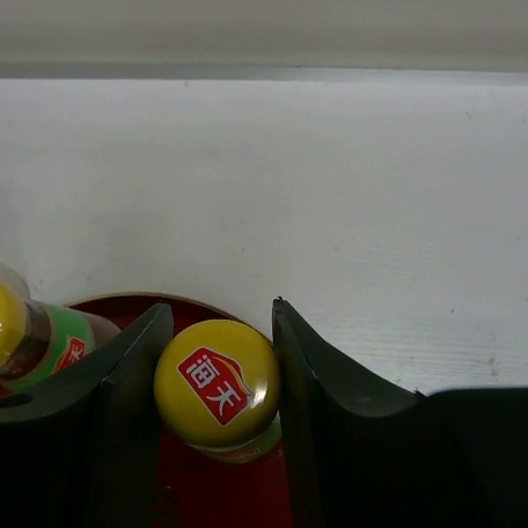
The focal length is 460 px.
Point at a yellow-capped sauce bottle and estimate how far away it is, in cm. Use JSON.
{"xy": [218, 382], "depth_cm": 10.9}
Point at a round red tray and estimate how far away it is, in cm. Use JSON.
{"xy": [203, 492], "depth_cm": 29.4}
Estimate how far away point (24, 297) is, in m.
0.350
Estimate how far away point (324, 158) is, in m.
0.381
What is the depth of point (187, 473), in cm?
30.0
